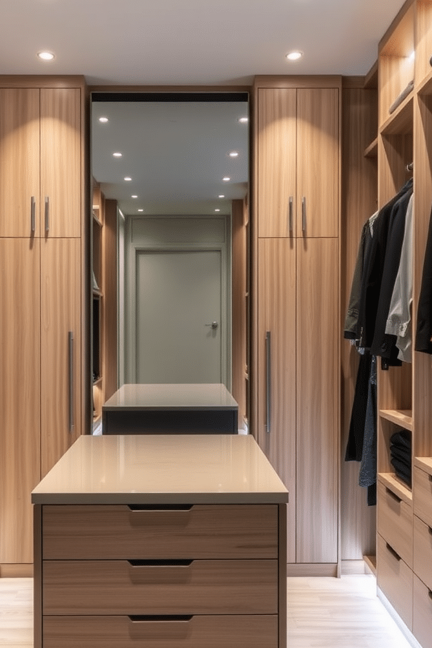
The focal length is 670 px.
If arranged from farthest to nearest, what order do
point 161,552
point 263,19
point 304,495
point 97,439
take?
point 304,495
point 263,19
point 97,439
point 161,552

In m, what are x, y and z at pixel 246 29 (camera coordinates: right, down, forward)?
(0.14, -1.35, 3.15)

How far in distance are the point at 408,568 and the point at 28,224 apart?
2540 millimetres

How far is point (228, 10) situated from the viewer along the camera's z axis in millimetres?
2962

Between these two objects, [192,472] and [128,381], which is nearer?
[192,472]

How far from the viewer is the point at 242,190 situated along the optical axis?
3.77 metres

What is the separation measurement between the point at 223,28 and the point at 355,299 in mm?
1437

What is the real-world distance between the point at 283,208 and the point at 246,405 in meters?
1.10

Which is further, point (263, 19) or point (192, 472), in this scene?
point (263, 19)

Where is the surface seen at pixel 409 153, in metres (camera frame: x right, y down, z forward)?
(0.95, -0.83, 3.39)

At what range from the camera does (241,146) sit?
3.81m

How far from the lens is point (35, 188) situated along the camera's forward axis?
3623 millimetres

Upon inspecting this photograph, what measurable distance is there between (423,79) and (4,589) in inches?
121

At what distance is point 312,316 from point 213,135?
1172 mm

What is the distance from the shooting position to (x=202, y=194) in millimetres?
3802

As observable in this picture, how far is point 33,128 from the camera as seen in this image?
11.9 ft

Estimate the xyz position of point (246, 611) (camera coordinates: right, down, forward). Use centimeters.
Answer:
(9, 79, 181)

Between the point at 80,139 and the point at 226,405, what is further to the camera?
the point at 80,139

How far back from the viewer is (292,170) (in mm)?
3708

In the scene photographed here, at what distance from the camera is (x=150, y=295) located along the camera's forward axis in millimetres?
3771

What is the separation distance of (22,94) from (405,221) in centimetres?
214

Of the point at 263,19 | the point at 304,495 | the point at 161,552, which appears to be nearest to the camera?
the point at 161,552

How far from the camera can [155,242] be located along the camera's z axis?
379 cm
